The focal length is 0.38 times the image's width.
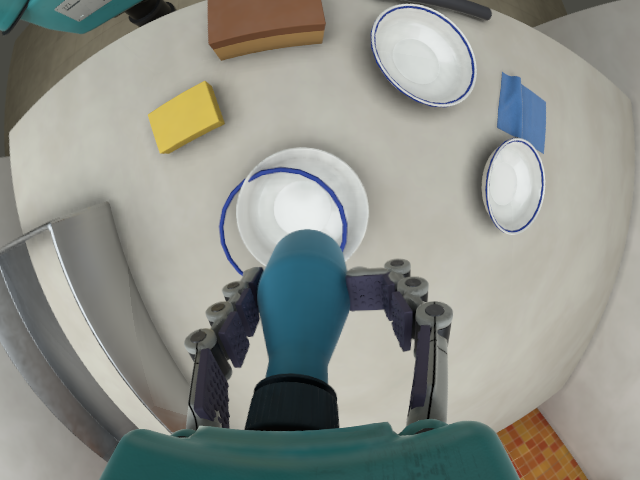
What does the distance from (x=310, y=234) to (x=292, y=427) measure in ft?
0.409

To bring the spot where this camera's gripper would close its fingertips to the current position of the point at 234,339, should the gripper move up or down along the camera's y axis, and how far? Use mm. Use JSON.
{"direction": "down", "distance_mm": 17}

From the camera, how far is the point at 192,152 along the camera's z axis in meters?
0.372

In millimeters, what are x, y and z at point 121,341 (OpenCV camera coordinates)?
(-400, 204, 349)

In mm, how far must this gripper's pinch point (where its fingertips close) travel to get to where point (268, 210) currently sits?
283

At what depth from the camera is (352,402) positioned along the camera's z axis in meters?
0.608

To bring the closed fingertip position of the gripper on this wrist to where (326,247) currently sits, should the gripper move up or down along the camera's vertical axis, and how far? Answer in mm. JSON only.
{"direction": "up", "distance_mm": 24}

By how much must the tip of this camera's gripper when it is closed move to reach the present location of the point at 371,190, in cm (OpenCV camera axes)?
(9.5, -11.5, 27.3)

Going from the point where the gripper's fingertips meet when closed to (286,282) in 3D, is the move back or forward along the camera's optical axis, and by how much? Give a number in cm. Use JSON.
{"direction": "back", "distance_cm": 3.2}

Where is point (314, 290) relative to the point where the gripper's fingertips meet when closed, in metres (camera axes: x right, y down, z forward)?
(0.002, -0.005, -0.036)

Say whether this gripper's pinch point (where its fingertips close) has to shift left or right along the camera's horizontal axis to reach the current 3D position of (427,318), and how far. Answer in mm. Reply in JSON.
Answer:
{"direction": "right", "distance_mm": 44}

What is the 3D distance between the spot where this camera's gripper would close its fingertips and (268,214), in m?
0.283

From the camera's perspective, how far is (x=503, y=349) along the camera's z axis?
618 millimetres

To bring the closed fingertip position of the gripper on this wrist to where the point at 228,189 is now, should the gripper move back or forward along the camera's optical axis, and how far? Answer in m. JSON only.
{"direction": "forward", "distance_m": 0.253}

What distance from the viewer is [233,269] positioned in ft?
1.466

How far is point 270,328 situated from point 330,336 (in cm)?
2.6

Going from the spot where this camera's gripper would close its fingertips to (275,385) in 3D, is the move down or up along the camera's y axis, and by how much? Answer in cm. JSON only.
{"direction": "down", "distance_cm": 1.7}

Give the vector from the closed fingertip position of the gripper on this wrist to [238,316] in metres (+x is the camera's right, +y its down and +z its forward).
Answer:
(-0.035, 0.009, -0.037)

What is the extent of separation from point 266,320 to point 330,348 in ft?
0.104

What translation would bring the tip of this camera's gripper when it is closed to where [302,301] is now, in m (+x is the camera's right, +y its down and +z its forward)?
(-0.003, -0.001, -0.042)
